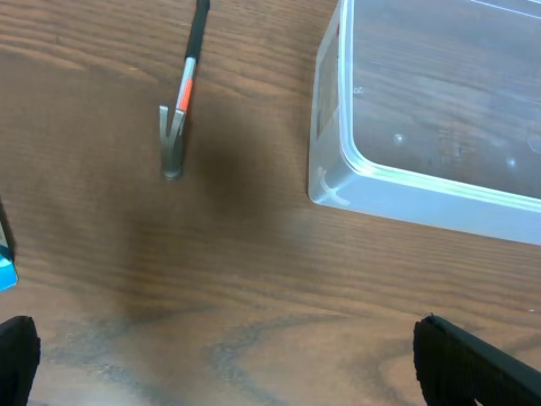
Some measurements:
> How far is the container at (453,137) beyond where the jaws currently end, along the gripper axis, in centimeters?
27.2 cm
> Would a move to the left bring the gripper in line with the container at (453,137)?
No
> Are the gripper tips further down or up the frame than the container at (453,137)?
Down
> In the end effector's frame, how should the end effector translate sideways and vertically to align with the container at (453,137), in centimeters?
20.7 cm to the right, 2.4 cm down
